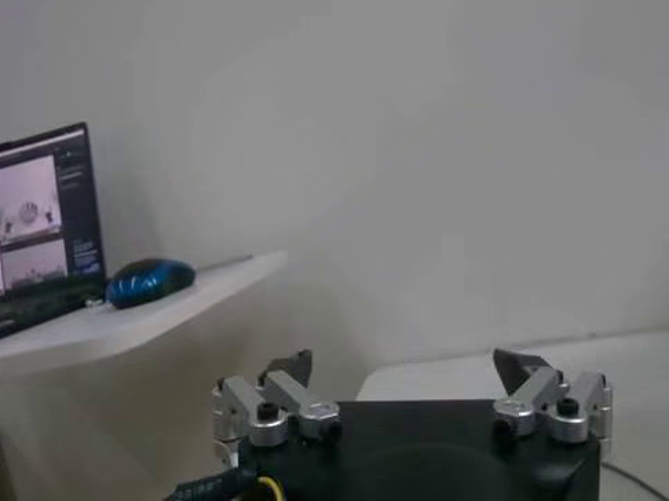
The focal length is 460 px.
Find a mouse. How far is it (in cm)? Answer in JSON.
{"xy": [149, 281], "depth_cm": 42.6}
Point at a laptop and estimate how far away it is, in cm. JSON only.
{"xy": [11, 222], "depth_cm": 71.6}
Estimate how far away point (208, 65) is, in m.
0.721
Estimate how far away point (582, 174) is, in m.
0.600
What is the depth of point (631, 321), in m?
0.616
